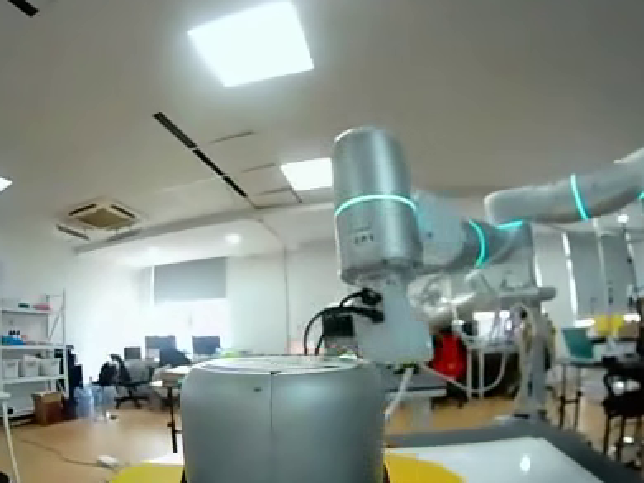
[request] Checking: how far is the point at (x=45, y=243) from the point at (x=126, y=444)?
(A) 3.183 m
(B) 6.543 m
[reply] (A) 3.183 m
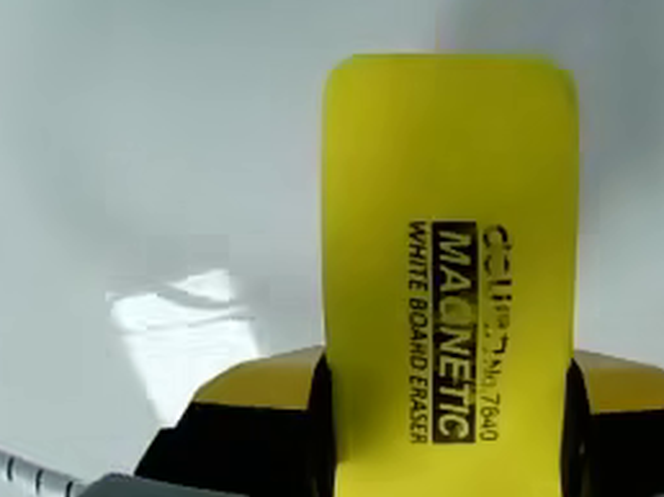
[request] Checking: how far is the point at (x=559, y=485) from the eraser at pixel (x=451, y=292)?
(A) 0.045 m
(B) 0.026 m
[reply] (A) 0.045 m
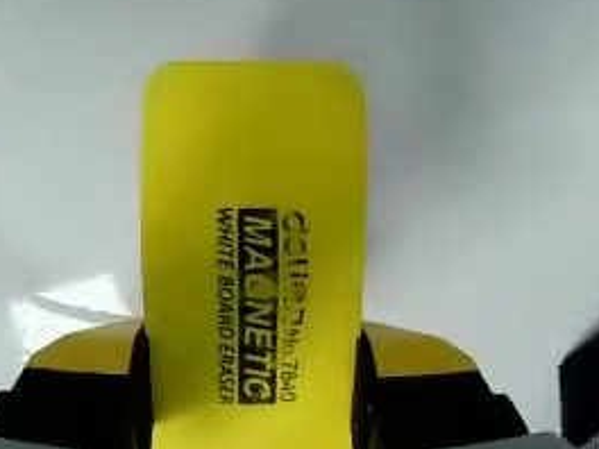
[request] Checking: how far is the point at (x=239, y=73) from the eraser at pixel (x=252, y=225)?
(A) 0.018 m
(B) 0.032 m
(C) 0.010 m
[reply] (B) 0.032 m
